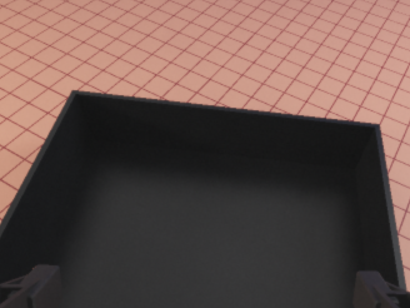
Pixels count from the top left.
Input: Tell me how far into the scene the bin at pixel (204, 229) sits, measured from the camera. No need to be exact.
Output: That's 320 mm.
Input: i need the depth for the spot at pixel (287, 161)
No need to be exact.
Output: 364 mm from the camera.
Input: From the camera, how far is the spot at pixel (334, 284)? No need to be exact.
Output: It's roughly 286 mm from the lens.
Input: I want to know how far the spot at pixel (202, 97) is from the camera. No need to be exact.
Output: The depth is 428 mm.
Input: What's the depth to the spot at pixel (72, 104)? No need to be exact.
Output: Somewhere near 339 mm.
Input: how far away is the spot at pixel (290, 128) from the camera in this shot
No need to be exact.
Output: Roughly 331 mm from the viewpoint.
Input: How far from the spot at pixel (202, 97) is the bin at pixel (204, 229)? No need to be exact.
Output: 164 mm or so.
